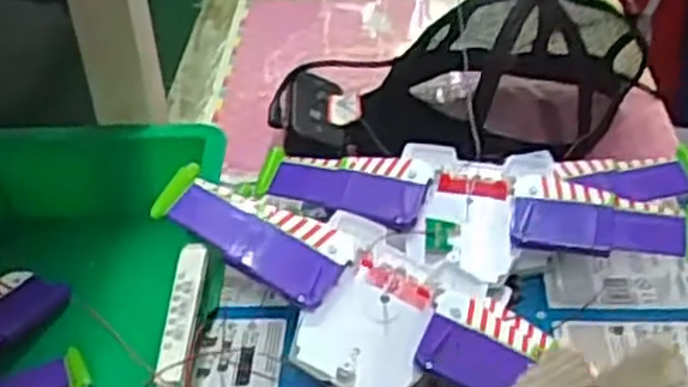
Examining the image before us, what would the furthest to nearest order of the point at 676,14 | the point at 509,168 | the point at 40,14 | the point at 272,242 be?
the point at 676,14 → the point at 40,14 → the point at 509,168 → the point at 272,242

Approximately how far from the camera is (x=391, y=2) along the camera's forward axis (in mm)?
932

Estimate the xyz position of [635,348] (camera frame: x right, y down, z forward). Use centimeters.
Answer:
(18.3, 9.7, 55.5)

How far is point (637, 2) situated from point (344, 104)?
106.2cm

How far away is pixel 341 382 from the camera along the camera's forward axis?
49.3 cm

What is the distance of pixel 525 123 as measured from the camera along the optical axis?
0.795 m

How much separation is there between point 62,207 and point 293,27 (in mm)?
349

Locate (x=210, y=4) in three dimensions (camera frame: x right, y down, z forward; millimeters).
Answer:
(-143, -202, 950)

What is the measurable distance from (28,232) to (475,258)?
0.327 metres

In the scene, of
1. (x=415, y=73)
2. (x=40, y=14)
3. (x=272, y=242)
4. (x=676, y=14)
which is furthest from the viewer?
(x=676, y=14)

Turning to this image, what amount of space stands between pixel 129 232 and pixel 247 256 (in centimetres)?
16.0

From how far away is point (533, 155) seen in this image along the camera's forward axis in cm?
64.4

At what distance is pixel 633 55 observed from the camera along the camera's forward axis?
0.754 metres

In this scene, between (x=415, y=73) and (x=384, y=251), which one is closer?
(x=384, y=251)

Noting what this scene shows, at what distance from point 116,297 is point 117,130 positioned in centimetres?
13.2

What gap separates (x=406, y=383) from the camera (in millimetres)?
501

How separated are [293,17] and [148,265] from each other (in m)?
0.370

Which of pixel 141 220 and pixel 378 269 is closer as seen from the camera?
pixel 378 269

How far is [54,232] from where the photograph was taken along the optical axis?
0.649 metres

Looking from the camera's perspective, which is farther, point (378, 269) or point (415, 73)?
point (415, 73)

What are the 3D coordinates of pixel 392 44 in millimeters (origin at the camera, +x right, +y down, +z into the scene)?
(47, -144, 863)

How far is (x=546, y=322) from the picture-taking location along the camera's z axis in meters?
0.573

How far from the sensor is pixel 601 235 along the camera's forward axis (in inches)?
22.39
